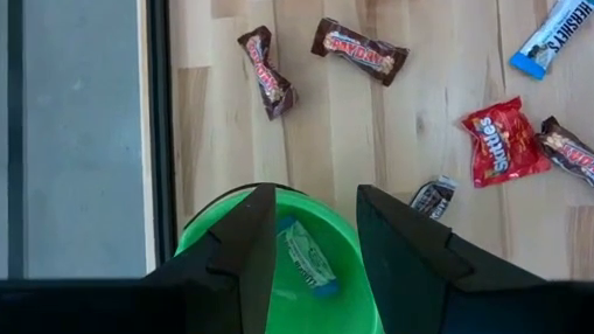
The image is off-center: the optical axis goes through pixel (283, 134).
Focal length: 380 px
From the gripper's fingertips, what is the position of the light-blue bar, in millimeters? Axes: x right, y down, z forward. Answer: (11, 103, 278)
